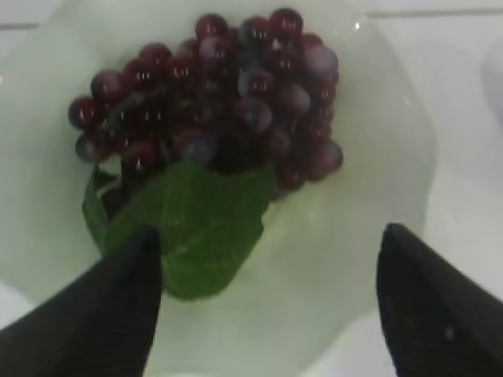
how much further does the gripper need to advance to be level with the grape at pixel (87, 111)
Options: 130 millimetres | 73 millimetres
130 millimetres

Would you say the grape at pixel (87, 111) is left or right of the gripper?
Options: right | left
left

